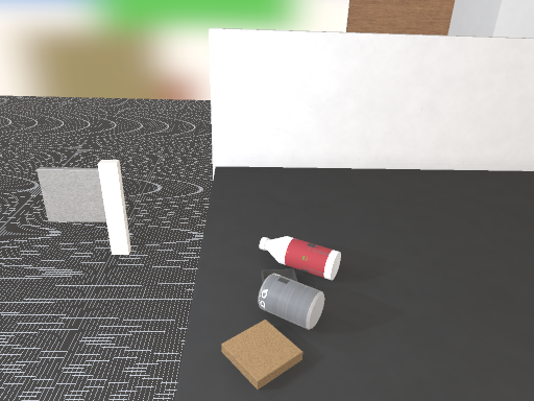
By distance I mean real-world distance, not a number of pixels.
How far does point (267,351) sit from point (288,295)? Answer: 11 cm
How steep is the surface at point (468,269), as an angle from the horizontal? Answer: 0 degrees
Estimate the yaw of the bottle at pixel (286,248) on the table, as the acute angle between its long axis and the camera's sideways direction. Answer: 28 degrees
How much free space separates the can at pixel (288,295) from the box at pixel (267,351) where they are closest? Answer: 2 cm
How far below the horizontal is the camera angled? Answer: 27 degrees
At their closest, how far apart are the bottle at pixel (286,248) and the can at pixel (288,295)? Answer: 9 cm
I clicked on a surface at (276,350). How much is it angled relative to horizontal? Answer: 0 degrees
